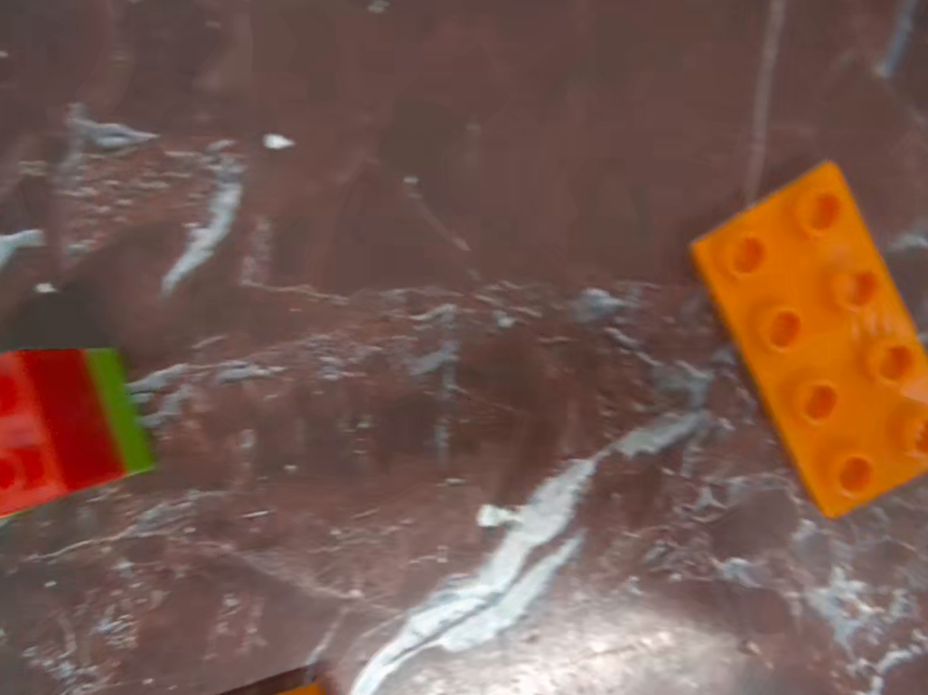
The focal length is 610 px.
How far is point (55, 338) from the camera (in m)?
0.164
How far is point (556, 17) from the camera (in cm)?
13.8
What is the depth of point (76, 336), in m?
0.163
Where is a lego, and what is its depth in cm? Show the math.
Location: (794, 272)
Edges: (761, 203), (897, 486)
Apparent size = sqrt((897 - 761)^2 + (486 - 203)^2) = 314 px
Actual size ≈ 6.3 cm
Distance from the camera = focal length * actual size / apparent size = 610 * 6.3 / 314 = 12.2 cm
